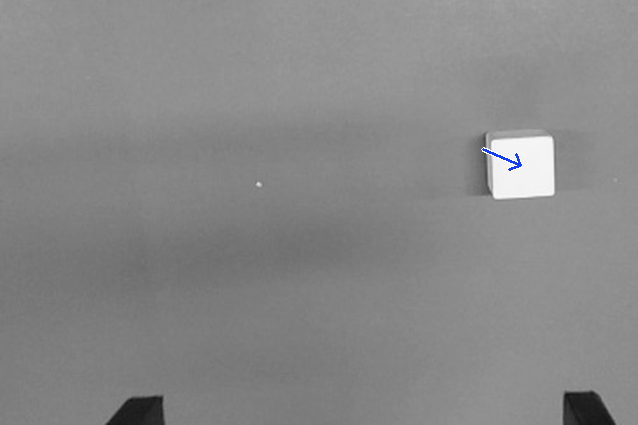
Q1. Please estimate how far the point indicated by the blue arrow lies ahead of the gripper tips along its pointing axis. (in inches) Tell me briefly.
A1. 15.1 inches along the approach axis.

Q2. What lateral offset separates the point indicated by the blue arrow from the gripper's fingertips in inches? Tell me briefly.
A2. 4.0 inches to the right, more or less.

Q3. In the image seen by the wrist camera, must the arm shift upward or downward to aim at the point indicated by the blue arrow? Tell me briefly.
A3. The answer is up.

